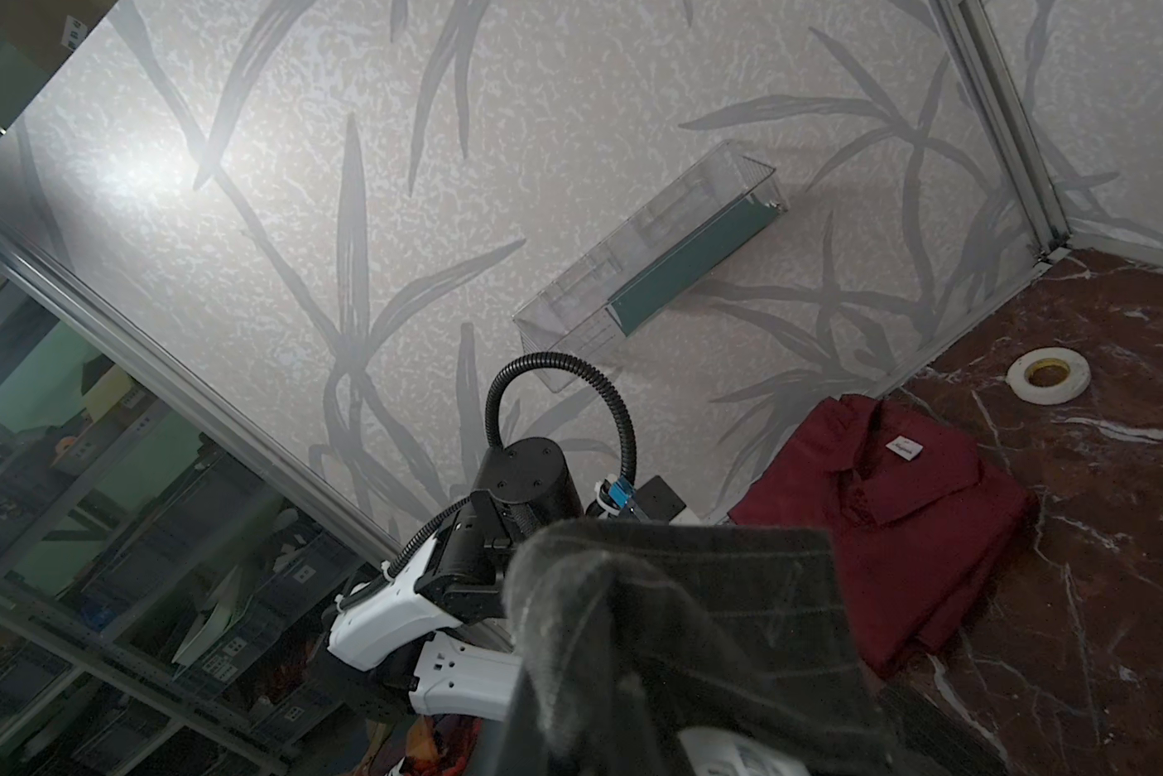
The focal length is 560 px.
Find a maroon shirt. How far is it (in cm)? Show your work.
Location: (905, 518)
Edges: (793, 433), (976, 603)
Apparent span = sqrt((976 - 793)**2 + (603 - 433)**2) = 250 px
Actual span ~ 28.0 cm
Depth = focal length * actual span / apparent span = 560 * 28.0 / 250 = 62.7 cm
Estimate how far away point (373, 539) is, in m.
0.830
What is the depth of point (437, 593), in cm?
42.7
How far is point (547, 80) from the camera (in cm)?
66.8
